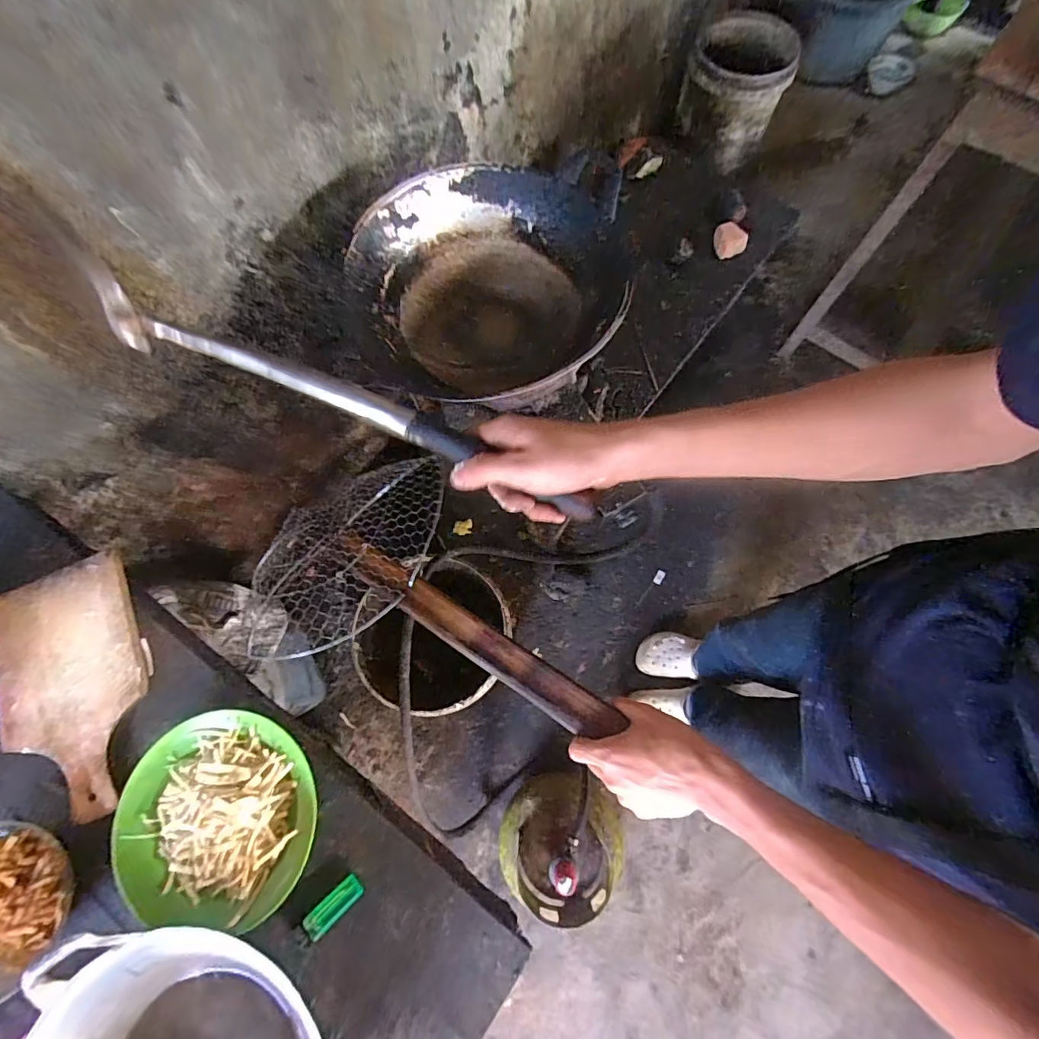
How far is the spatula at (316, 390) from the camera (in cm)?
36.9
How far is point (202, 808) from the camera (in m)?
0.515
